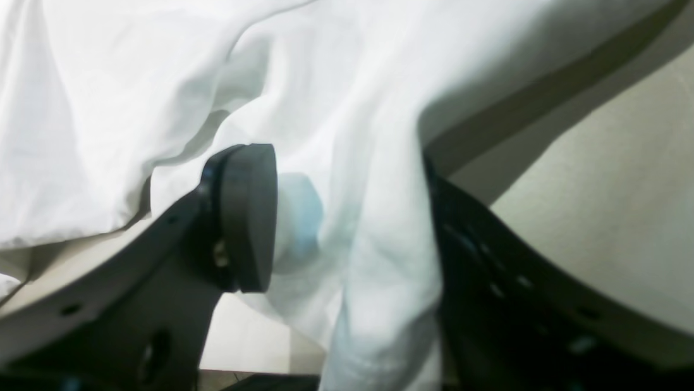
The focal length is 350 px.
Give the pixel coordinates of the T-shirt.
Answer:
[386, 233]

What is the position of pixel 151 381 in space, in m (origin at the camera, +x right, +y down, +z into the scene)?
(-0.038, 0.036, 0.067)

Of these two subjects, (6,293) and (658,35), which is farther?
(6,293)

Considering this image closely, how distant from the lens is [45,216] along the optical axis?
0.724 ft

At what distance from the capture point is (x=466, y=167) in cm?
12.2

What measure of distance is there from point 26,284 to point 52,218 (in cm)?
5.8

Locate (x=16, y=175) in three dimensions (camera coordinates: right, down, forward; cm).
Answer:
(-23.0, -1.4, 23.8)

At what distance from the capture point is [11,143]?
24.6cm

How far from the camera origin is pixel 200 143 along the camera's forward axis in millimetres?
185

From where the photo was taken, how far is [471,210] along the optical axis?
0.08 meters

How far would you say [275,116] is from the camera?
153 millimetres

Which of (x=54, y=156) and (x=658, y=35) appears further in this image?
(x=54, y=156)

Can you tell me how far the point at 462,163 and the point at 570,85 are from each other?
4.1cm

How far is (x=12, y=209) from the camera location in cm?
23.2

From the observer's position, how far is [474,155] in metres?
0.12

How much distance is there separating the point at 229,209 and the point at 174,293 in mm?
23

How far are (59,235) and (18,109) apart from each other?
116 millimetres
